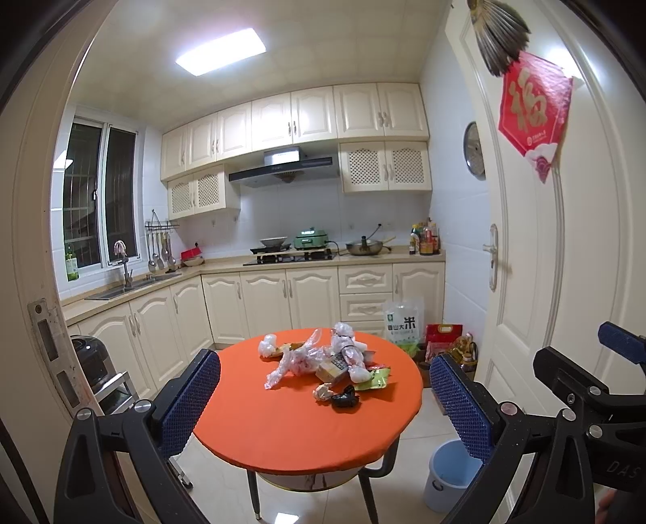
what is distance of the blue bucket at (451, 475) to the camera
The depth is 74.9 centimetres.
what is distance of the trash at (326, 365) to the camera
The depth is 62.8 centimetres.
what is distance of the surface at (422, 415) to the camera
The depth is 132.3 centimetres.
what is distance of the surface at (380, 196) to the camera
The depth is 242.1 centimetres.
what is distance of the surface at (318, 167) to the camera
The depth is 208.6 centimetres.
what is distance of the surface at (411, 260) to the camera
The depth is 193.2 centimetres.
